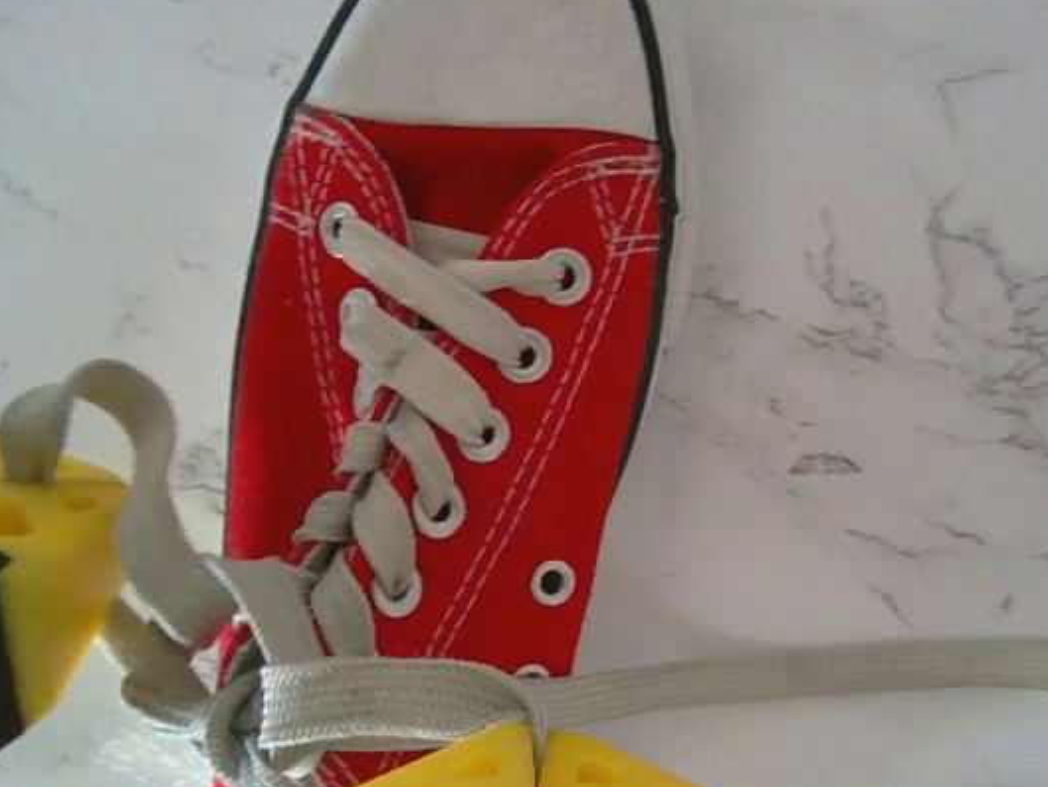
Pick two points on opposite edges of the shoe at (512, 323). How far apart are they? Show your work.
Physical size ≈ 8.4 cm
Endpoints: (246, 294), (663, 341)
Size in pixels = √((663 − 246)² + (341 − 294)²) = 420 px
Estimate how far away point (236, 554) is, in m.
0.154
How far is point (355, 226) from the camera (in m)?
0.142
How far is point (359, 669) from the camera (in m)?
0.103
